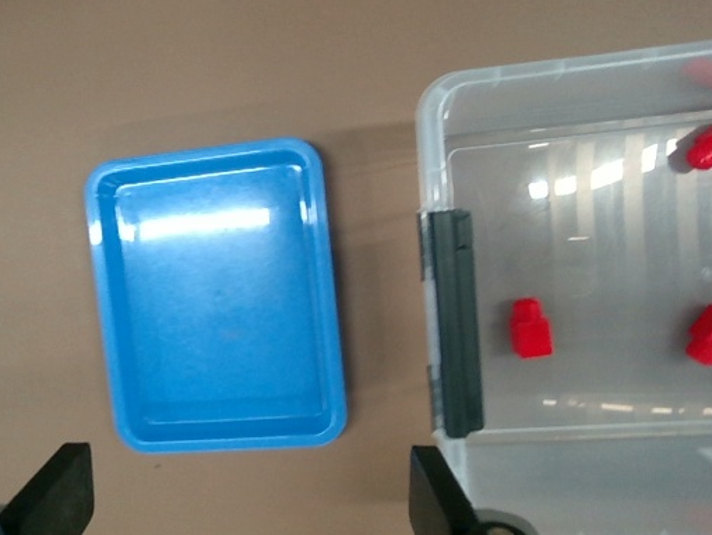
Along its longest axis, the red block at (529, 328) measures 58 millimetres.
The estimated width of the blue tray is 262 millimetres.
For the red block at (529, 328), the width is 37 millimetres.
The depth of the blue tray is 610 millimetres.
